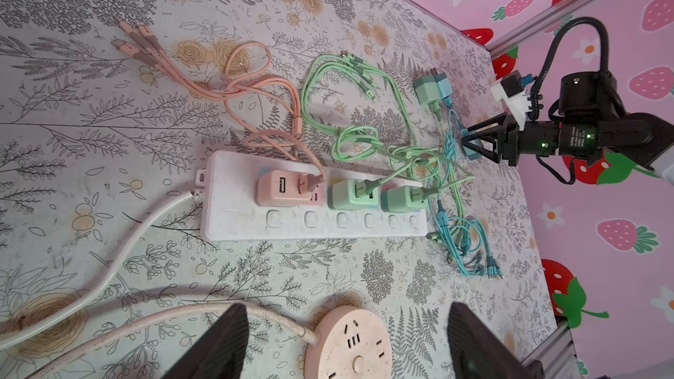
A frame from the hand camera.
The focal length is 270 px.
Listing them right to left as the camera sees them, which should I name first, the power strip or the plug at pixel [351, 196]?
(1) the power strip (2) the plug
2

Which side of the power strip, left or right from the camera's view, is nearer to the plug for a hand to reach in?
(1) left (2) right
2

